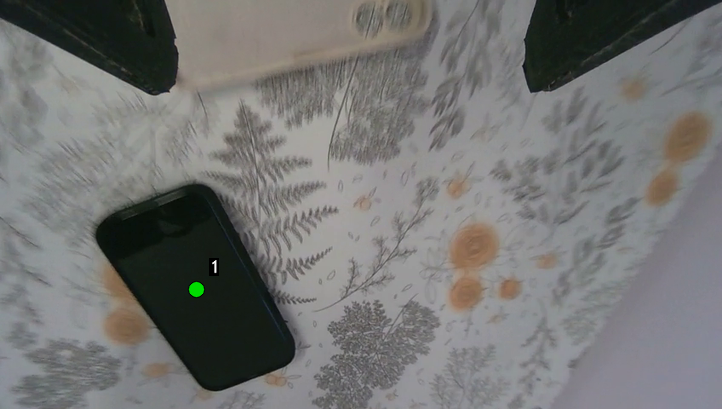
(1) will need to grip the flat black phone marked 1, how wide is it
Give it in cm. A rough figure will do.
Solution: 8
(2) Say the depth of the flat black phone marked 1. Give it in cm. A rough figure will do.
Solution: 24
